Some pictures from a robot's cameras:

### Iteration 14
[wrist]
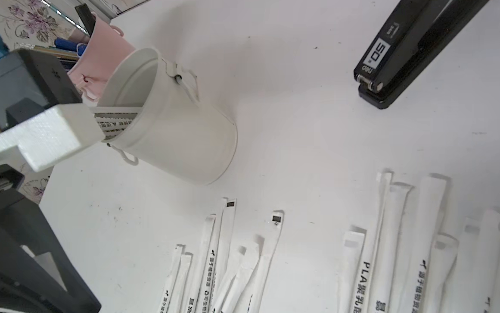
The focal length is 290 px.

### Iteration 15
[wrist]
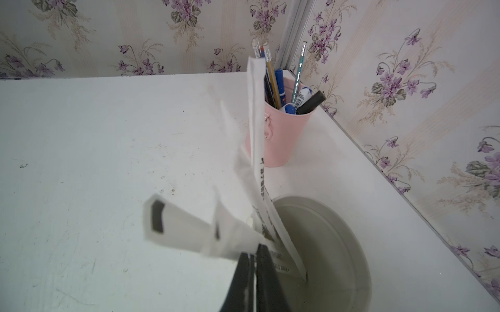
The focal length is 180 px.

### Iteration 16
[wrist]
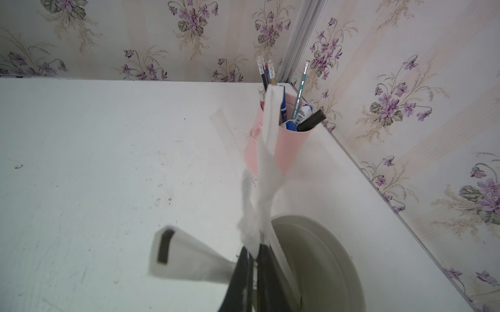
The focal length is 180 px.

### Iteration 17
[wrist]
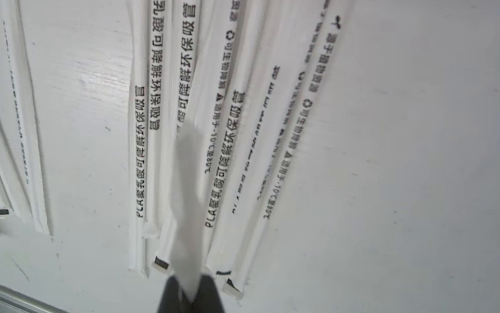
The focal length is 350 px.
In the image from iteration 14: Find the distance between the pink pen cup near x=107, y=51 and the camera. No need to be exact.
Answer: 16 inches
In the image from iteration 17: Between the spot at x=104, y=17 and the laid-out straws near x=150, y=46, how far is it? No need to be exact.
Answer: 1 inch
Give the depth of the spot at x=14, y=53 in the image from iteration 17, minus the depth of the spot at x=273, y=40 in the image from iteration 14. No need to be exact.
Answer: -8 inches
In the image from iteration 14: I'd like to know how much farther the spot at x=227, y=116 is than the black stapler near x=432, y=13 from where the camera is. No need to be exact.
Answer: 5 inches
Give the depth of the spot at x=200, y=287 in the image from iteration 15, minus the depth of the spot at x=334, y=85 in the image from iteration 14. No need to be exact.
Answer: -4 inches
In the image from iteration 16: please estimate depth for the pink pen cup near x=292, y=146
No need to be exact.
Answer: 10 inches
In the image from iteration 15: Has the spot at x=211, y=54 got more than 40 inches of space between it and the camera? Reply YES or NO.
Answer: NO
